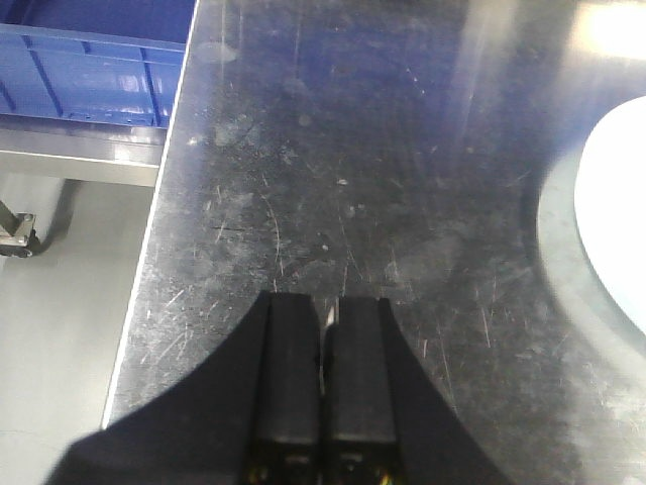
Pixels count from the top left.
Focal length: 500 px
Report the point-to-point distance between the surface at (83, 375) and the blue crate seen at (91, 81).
about 598 millimetres

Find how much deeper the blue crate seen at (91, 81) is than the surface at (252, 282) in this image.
about 405 millimetres

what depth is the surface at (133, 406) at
about 214 millimetres

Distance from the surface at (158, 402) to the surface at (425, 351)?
about 181 millimetres

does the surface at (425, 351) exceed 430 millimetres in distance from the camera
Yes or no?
no

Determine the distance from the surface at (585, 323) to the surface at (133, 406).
about 217 millimetres

